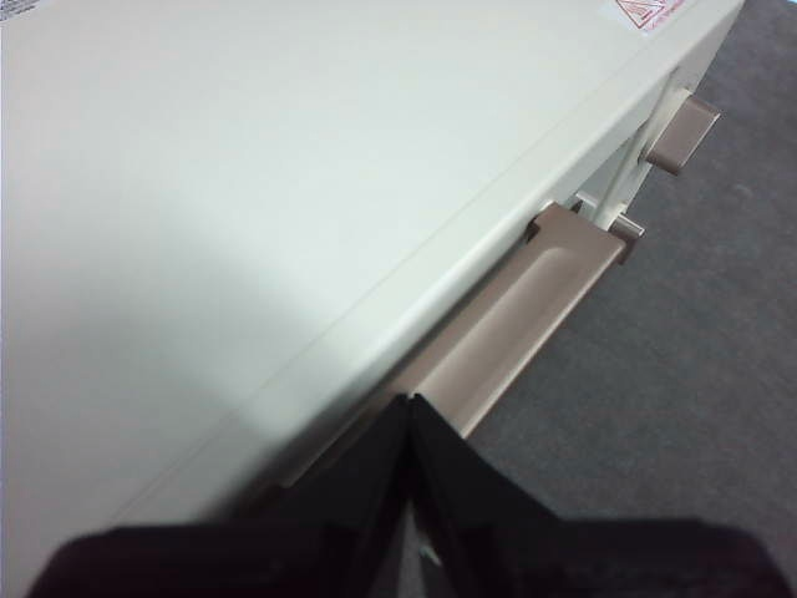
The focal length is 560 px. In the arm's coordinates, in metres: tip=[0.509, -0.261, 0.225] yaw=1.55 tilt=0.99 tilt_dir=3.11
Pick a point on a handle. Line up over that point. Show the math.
Handle: at (511, 324)
Going straight down, the gripper lands at: (412, 439)
Gap right in the image ≈ 0.028 m
Gap up in the image ≈ 0.038 m
Image right, in the arm's axes = (cos(yaw), sin(yaw)) = (cos(1.55), sin(1.55)) = (0.021, 1.000)
Image up, in the arm's axes = (-sin(yaw), cos(yaw)) = (-1.000, 0.021)
Move = gap right × image right + gap up × image up = 0.028 × (0.021, 1.000) + 0.038 × (-1.000, 0.021) = (-0.037, 0.029) m
New position = tip + move = (0.509, -0.261) + (-0.037, 0.029) = (0.472, -0.232) m
Length of the move = √((-0.037)² + 0.029²) = 0.047 m
Lined up already (within 0.02 m)? 0.047 ≥ 0.02, so no
